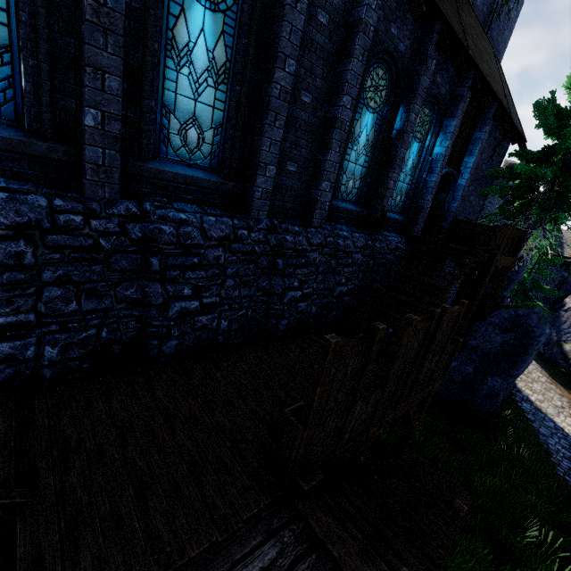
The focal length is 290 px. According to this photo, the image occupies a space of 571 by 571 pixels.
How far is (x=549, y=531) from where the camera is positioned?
29.9ft

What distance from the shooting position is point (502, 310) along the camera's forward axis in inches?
481

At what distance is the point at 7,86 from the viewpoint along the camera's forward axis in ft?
12.3

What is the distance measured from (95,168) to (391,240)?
9048 millimetres

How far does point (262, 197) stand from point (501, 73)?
1667 cm

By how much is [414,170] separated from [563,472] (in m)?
14.3

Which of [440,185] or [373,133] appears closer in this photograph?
[373,133]

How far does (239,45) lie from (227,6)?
54 centimetres

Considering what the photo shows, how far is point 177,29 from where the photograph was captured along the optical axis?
182 inches

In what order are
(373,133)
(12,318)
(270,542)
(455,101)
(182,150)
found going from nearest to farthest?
(270,542)
(12,318)
(182,150)
(373,133)
(455,101)

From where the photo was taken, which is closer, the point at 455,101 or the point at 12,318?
the point at 12,318

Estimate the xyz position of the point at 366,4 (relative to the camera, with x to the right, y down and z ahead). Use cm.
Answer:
(174, -604, 615)

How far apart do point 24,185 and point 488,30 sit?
72.8ft

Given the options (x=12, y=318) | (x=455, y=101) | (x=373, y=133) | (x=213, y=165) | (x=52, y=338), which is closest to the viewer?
(x=12, y=318)

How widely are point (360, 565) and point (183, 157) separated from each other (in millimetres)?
6549

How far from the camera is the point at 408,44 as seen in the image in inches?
312

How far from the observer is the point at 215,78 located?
17.2ft

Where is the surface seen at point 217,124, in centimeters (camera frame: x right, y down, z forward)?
(-133, -315, 558)

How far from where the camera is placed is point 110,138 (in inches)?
166

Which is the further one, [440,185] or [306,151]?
[440,185]

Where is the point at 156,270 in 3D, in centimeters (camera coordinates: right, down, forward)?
(-232, -27, 514)

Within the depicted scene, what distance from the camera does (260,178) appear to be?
606 cm

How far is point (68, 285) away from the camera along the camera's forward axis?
4.38m
